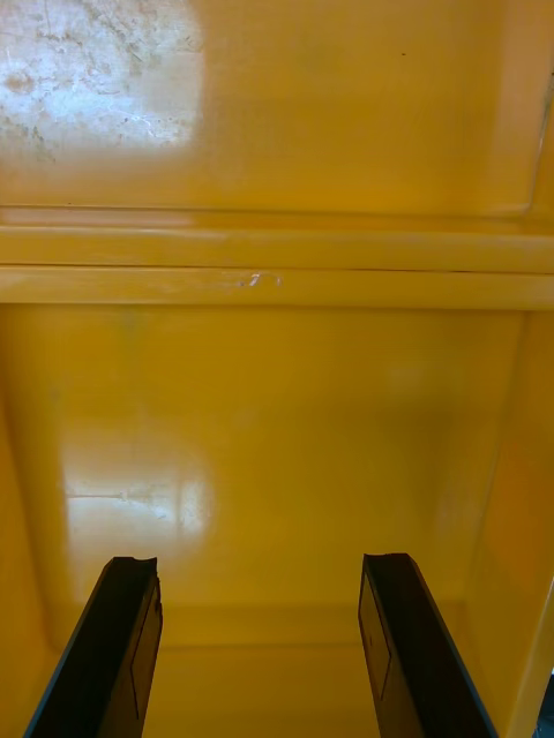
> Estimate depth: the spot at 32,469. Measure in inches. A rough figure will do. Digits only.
11
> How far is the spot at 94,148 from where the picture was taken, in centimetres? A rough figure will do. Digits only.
22
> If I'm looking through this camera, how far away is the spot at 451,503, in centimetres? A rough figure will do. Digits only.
29
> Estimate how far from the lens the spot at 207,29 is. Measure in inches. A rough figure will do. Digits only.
8
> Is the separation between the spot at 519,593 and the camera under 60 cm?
Yes
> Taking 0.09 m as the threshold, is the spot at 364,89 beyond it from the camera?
Yes
